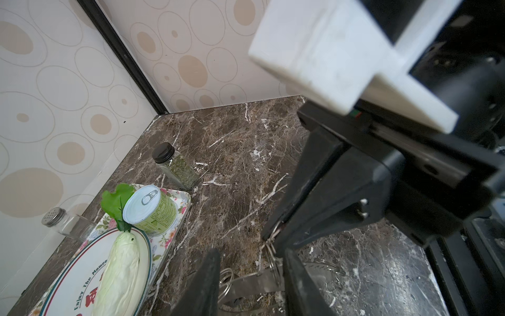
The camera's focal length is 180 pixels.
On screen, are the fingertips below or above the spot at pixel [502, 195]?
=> In the image, the fingertips are below the spot at pixel [502, 195].
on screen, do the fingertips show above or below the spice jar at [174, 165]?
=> The fingertips appear below the spice jar at [174, 165] in the 2D image.
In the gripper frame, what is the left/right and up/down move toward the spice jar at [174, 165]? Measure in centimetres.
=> To line the gripper up with the spice jar at [174, 165] in its own frame, it should move 15.5 cm left and 8.7 cm down.
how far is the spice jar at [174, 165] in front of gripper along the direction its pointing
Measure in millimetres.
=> In the pointing direction, the distance still to close between the jaws and the spice jar at [174, 165] is 251 mm.
